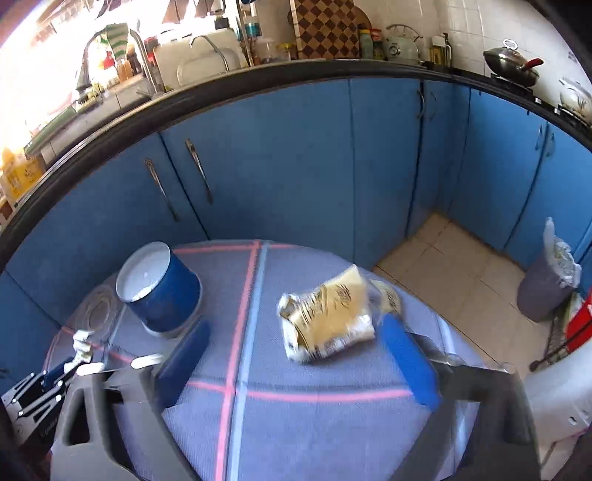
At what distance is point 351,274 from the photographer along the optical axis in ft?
0.523

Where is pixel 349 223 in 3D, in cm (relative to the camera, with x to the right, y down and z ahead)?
(15.1, -7.8, 62.7)

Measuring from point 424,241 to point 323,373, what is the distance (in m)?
1.050

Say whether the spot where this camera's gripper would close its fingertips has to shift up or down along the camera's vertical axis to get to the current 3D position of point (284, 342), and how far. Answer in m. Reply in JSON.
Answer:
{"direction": "down", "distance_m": 0.034}

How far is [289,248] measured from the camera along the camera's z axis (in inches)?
9.32

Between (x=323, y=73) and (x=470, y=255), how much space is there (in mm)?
1039

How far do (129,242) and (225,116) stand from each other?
0.793 ft

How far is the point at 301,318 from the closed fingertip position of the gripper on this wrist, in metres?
0.020

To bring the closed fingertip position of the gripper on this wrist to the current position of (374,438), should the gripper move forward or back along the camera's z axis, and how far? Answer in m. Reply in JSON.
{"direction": "back", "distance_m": 0.023}

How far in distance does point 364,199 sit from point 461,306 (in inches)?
24.36

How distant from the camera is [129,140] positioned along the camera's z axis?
0.218 meters

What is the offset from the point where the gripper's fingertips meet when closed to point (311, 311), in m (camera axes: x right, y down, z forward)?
(0.010, 0.004, 0.020)

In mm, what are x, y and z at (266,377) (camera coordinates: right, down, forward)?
(-22, 94, 150)

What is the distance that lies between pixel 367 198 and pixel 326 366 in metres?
0.557

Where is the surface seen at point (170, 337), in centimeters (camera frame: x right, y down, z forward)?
(-12.0, 8.3, 18.2)

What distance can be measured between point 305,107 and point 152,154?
0.885 feet

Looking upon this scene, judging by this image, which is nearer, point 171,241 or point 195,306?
point 195,306

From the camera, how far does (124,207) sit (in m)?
0.257

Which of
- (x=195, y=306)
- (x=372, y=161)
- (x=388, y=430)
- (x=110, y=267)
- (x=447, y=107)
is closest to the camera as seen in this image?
(x=388, y=430)

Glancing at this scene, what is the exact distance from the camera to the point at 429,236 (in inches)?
39.60

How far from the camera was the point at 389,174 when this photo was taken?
0.622m

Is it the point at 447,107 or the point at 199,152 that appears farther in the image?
the point at 447,107

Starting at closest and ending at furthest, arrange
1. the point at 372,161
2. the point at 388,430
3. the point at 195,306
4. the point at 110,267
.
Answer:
the point at 388,430
the point at 195,306
the point at 110,267
the point at 372,161

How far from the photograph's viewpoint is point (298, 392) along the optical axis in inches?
5.48

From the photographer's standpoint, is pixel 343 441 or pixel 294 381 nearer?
pixel 343 441

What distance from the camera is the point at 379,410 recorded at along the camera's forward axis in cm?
12.0

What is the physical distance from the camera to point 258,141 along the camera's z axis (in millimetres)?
340
